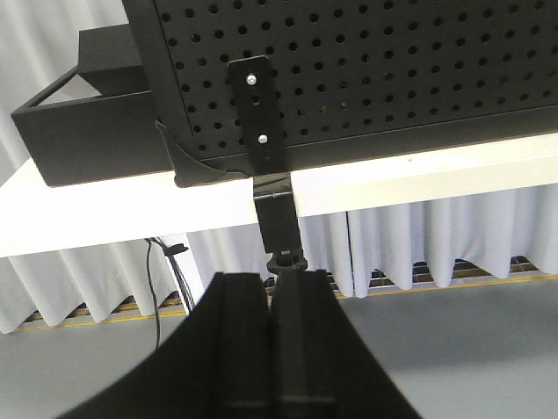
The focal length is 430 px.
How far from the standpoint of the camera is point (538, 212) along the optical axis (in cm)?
125.2

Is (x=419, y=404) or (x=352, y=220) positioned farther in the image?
(x=352, y=220)

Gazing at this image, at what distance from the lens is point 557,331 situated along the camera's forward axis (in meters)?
1.185

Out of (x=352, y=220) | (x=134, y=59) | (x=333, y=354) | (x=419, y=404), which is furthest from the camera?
(x=352, y=220)

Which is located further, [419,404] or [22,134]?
[419,404]

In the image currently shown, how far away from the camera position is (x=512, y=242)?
127.9cm

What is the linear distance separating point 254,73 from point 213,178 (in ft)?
0.314

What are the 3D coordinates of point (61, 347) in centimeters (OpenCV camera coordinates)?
(-69.0, 43.8, 139.6)

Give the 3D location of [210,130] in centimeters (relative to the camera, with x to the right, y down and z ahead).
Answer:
(-5.3, -6.1, 33.2)

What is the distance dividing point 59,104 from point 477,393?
110.8 centimetres

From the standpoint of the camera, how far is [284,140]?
337mm

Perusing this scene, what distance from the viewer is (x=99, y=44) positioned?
353 mm

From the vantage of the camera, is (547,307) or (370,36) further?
(547,307)

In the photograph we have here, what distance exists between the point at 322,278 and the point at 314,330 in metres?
0.023

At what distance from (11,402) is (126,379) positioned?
148.6 cm

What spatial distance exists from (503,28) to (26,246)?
0.398m

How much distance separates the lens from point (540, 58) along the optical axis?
304 mm

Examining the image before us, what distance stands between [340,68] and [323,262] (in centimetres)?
107.4

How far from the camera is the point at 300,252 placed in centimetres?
37.9

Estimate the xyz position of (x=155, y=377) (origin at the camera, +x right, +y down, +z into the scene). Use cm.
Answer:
(-2.0, 2.7, 7.1)

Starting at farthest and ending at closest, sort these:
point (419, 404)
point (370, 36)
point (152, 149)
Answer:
point (419, 404), point (152, 149), point (370, 36)

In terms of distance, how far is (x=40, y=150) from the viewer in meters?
0.374

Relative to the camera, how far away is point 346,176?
341 mm
